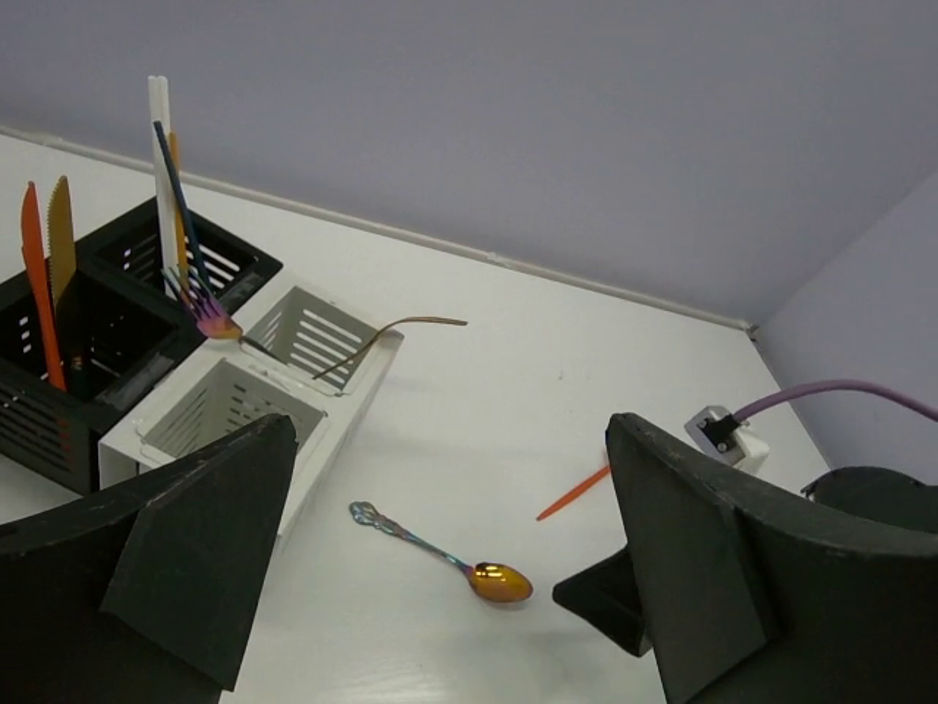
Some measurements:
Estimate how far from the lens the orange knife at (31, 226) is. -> 31.9 centimetres.
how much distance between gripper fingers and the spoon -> 35.6 centimetres.
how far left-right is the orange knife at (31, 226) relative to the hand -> Left 24.2 centimetres.
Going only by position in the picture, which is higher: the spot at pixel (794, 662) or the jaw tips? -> The jaw tips.
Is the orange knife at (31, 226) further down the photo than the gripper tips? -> No.
